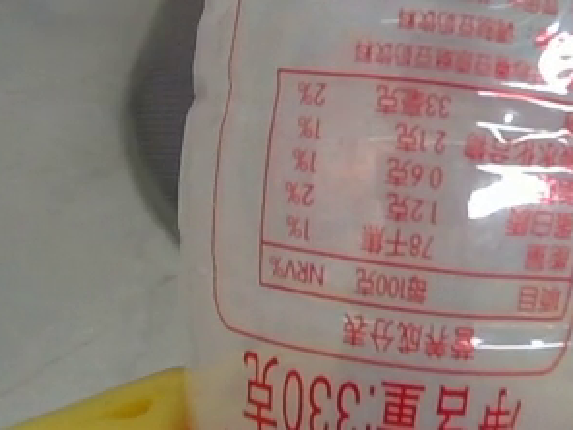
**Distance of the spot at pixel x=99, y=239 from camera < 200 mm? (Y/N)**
N

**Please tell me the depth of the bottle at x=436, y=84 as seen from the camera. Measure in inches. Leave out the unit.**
2.3

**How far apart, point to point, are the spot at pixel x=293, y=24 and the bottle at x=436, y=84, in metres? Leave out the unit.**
0.014

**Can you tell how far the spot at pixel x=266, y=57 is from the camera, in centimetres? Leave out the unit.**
6.5

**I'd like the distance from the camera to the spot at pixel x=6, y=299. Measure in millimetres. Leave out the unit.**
336

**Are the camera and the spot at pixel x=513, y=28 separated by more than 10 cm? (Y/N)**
N

